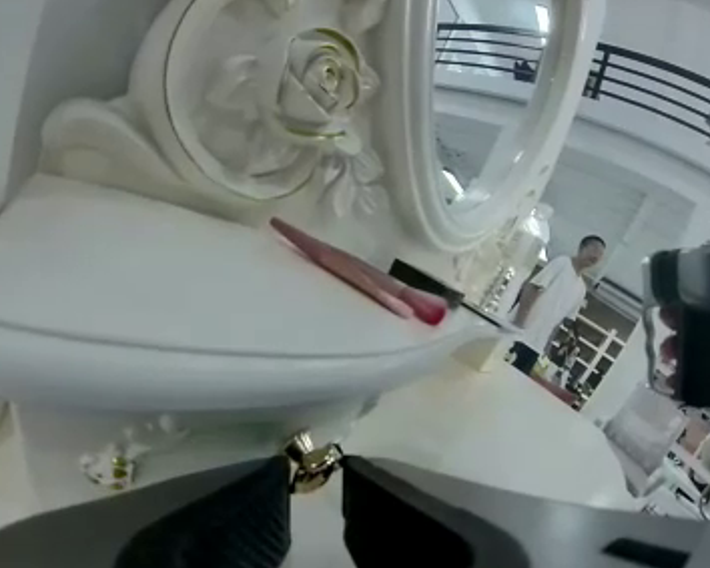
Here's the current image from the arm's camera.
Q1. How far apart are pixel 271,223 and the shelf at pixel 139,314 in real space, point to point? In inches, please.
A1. approx. 5.9 inches

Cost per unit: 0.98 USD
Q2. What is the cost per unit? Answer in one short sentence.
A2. The cost per unit is 0.98 USD.

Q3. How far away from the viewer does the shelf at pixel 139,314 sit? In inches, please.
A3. approx. 1.8 inches

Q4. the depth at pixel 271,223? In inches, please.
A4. approx. 7.4 inches

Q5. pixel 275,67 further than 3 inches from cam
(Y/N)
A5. Y

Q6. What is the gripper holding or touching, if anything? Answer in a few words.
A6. Apparently a gold-coloured drawer knob

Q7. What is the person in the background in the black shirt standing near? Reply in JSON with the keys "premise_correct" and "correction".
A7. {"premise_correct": false, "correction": "The person in the background is wearing a white shirt, not a black one."}

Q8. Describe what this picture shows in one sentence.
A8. A gripper reaches toward an ornate white vanity with a carved rose, an oval mirror and some makeup brush-like items on top, while a person in a white shirt stands in the background.

